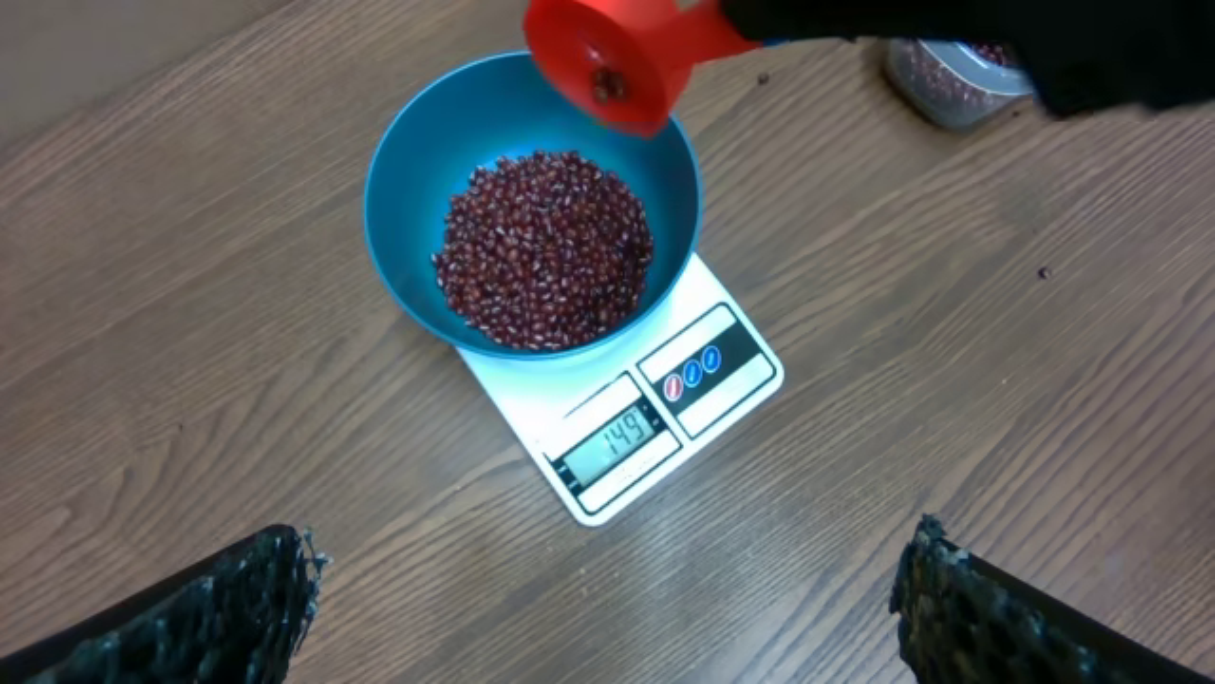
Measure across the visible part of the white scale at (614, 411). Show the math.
Real size ~ 15.3 cm
Edges: (522, 444), (730, 295)
Apparent size = sqrt((730 - 522)**2 + (444 - 295)**2) = 256 px
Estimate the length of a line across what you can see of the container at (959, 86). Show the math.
Real size ~ 8.3 cm
Edges: (887, 55), (1003, 108)
Apparent size = sqrt((1003 - 887)**2 + (108 - 55)**2) = 128 px
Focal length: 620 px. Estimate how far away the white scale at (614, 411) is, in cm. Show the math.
Depth = focal length * real size / apparent size = 620 * 15.3 / 256 = 37.1 cm
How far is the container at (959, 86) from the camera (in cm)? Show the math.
Depth = focal length * real size / apparent size = 620 * 8.3 / 128 = 40.2 cm
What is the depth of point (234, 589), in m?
0.078
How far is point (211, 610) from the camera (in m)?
0.074
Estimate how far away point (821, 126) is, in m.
0.431
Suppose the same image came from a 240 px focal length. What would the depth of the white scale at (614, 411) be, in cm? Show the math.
Depth = focal length * real size / apparent size = 240 * 15.3 / 256 = 14.3 cm
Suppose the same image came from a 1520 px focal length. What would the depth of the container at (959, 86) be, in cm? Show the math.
Depth = focal length * real size / apparent size = 1520 * 8.3 / 128 = 98.6 cm
